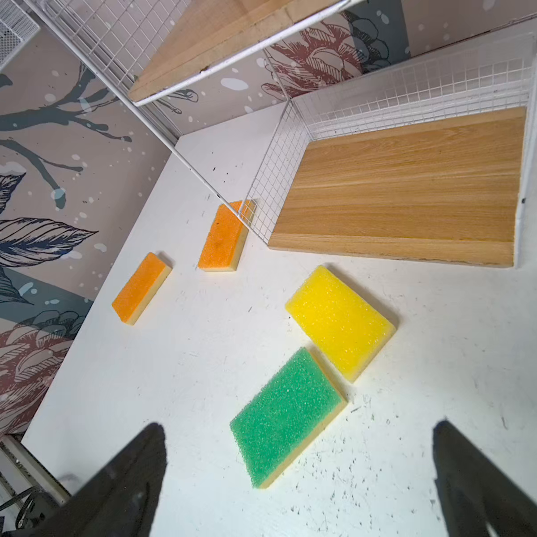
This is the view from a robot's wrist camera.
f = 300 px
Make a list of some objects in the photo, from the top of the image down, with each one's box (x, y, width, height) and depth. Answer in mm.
orange sponge: [198, 201, 56, 71], 474 mm
orange sponge: [112, 252, 59, 73], 543 mm
yellow sponge: [286, 266, 110, 116], 311 mm
green sponge: [230, 348, 116, 140], 304 mm

